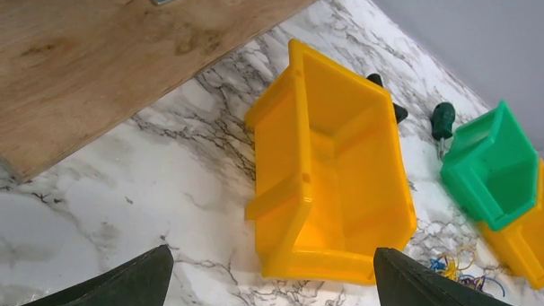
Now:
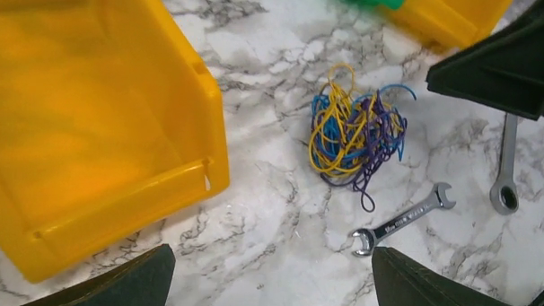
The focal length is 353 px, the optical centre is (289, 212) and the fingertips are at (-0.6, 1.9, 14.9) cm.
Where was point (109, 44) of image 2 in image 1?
[333, 162]
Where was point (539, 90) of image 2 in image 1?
out of view
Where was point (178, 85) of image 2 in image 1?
[386, 209]
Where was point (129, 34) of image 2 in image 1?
[362, 165]
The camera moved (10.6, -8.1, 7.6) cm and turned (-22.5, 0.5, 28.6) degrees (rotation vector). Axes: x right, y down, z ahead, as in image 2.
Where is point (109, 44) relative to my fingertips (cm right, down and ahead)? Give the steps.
In image 1: (333, 162)
Lens distortion: small
With the camera's turn undone = (333, 162) rotated by (22.5, -0.5, -28.6) degrees = (265, -8)
Parallax in x = 265 - 109 = 156 px
Pixels from centre = 265 - 289 = -24 px
Depth = (focal length * move right - pixels from centre * move ahead) / parallax = (353 * 10.6 - (-24) * 7.6) / 156 = (3741.8 - (-182.4)) / 156 = 3924.2 / 156 = 25.2 cm
Right of the camera: about -13.1 cm
Down from the camera: about -12.1 cm
From the fingertips = (right, down, depth) - fingertips = (-13.1, -12.1, 25.2) - (-0.6, 1.9, 14.9) = (-12.5, -14.0, 10.3) cm
Between the fingers? no
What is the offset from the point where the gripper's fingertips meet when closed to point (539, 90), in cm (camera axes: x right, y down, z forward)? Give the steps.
In image 1: out of view, so can't triangulate
Depth: about 24.7 cm
Right of the camera: about 17.8 cm
Down from the camera: about -8.7 cm
From the fingertips = (right, down, depth) - fingertips = (17.8, -8.7, 24.7) - (-0.6, 1.9, 14.9) = (18.4, -10.6, 9.8) cm
Between the fingers? no
